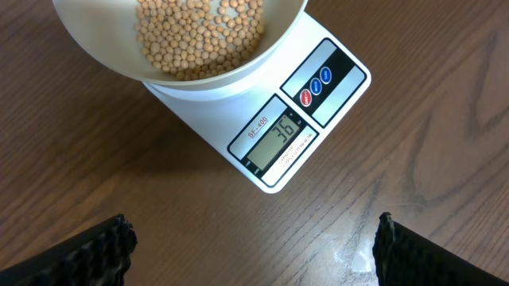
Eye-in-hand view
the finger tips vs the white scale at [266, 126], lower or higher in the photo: lower
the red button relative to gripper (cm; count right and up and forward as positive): [5, 0, 17]
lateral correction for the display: right
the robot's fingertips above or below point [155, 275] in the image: above
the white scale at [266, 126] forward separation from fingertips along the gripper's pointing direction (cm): 15
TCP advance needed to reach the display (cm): 15
